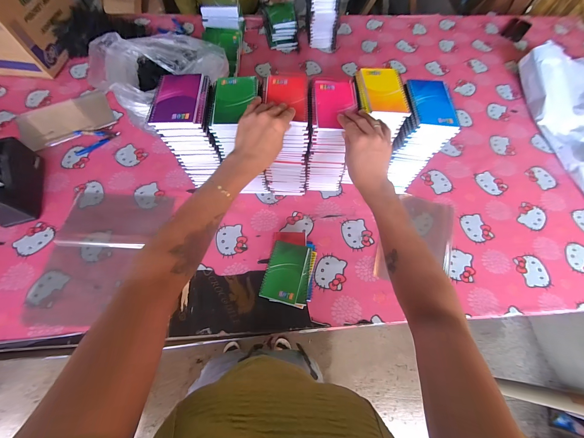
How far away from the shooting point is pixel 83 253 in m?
0.598

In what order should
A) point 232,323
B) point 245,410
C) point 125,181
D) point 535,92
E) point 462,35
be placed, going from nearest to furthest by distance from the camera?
point 245,410
point 232,323
point 125,181
point 535,92
point 462,35

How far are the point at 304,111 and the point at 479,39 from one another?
1098 millimetres

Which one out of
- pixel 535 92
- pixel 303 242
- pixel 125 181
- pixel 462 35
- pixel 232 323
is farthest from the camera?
pixel 462 35

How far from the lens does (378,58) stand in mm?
973

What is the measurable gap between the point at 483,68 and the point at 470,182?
555mm

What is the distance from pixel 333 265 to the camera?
60.3cm

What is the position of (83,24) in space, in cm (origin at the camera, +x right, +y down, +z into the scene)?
(-73.4, -68.5, 87.6)

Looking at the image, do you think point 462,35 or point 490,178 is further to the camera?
point 462,35

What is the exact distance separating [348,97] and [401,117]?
0.374 feet

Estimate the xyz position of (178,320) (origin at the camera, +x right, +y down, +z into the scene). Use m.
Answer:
(-0.245, 0.218, 0.538)

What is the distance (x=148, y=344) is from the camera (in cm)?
25.3

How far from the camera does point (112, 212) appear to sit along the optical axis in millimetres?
649

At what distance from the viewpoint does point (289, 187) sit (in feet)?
2.132

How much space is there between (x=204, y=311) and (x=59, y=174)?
1.913ft

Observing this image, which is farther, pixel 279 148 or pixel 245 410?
pixel 279 148

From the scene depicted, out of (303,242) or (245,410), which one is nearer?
(245,410)

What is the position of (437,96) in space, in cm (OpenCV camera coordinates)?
(29.8, -25.1, 51.1)

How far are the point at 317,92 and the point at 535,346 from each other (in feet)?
6.180

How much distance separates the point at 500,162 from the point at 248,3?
1.227 metres

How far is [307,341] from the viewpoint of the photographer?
1.337 metres

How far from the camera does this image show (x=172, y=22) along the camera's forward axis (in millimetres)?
1016

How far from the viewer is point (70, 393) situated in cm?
20.0
